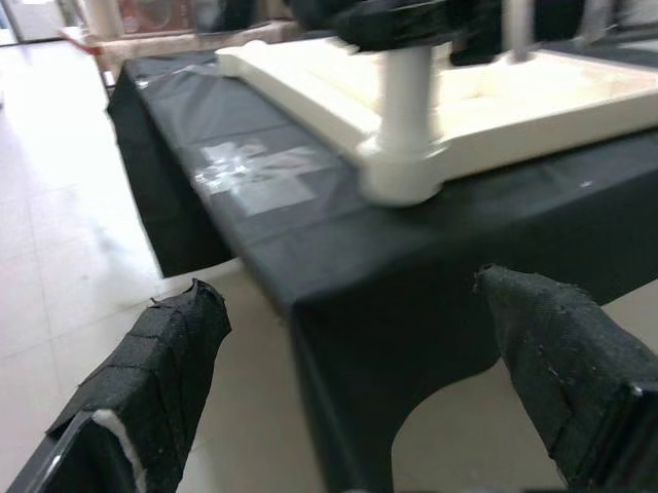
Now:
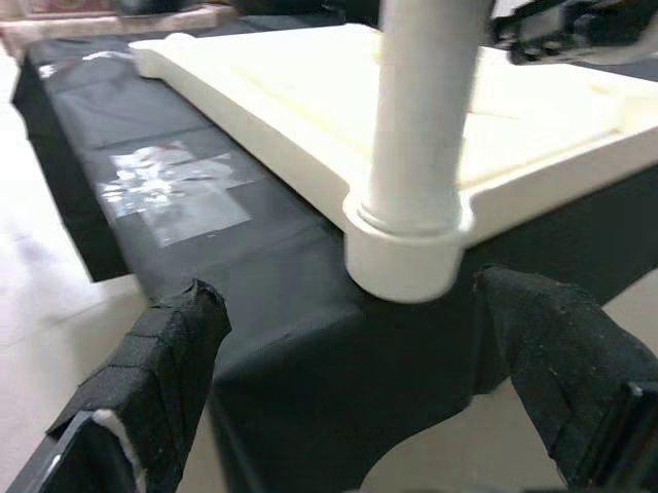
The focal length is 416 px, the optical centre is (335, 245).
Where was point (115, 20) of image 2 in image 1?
[193, 37]
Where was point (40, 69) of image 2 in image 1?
[137, 81]
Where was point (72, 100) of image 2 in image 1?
[167, 104]
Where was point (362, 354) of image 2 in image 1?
[407, 303]
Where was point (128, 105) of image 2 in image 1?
[211, 109]
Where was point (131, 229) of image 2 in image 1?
[221, 204]
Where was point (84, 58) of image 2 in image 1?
[174, 72]
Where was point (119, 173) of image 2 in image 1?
[210, 161]
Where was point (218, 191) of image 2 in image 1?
[291, 177]
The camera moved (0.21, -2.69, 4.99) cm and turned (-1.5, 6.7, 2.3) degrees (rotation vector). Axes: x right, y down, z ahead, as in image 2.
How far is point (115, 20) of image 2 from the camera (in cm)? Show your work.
Match in image 1: (193, 37)
Lens distortion: small
Corrected for the turn = (193, 37) rotated by (1.5, -6.7, -2.3) degrees = (124, 19)
Parallax in x = 124 - 115 = 9 px, too small to triangulate
Depth by eye ≈ 104.0 cm
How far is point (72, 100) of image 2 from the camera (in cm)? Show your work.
Match in image 1: (167, 104)
Lens distortion: small
Corrected for the turn = (167, 104) rotated by (1.5, -6.7, -2.3) degrees = (99, 91)
Parallax in x = 99 - 72 = 27 px
Pixels from centre = 99 - 335 = -236 px
Depth = (focal length × move right - pixels from centre × move ahead) / parallax = (416 × 0.21 - (-236) × 4.99) / 27 = (87.36 - (-1177.64)) / 27 = 1265 / 27 = 46.9 cm
